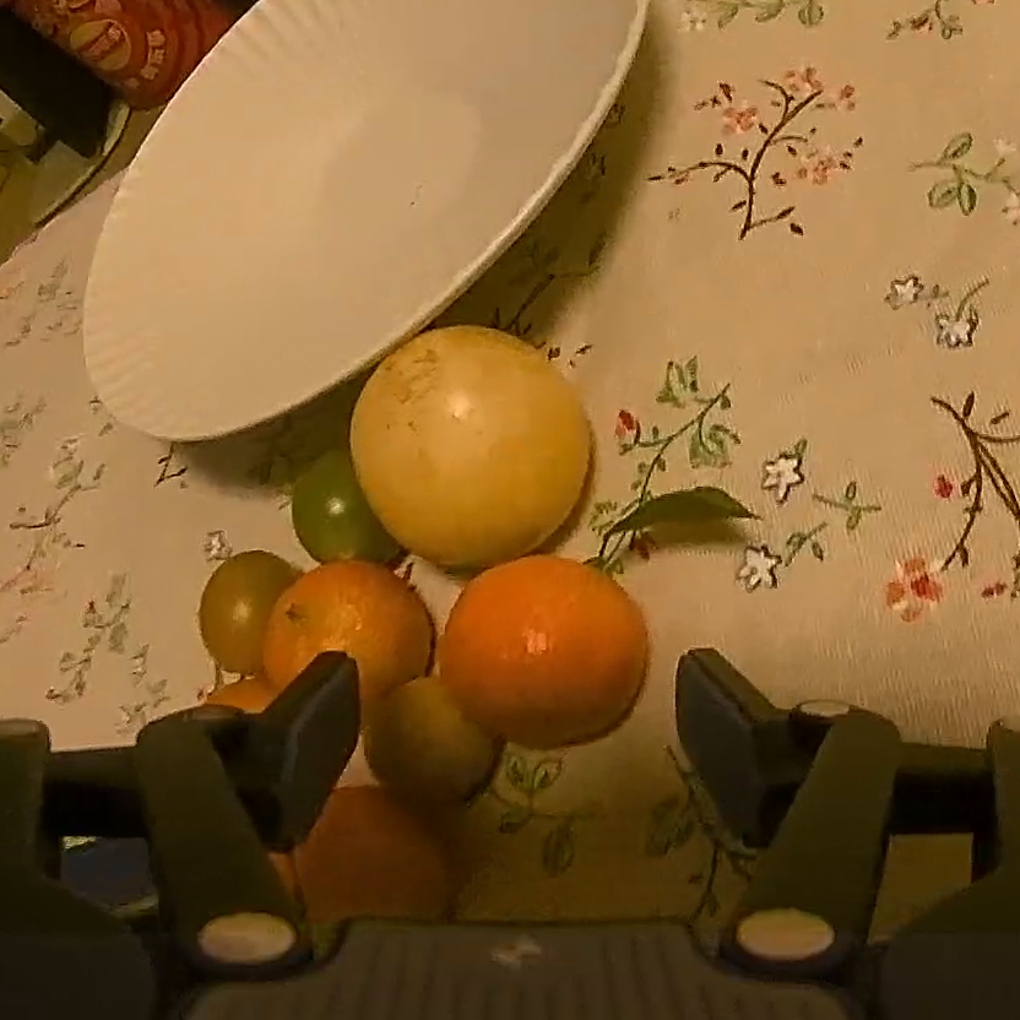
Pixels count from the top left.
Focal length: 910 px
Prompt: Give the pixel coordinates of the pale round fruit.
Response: (471, 443)

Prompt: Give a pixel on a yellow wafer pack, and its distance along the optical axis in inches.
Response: I can't find the yellow wafer pack in this picture.

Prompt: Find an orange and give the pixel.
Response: (543, 649)

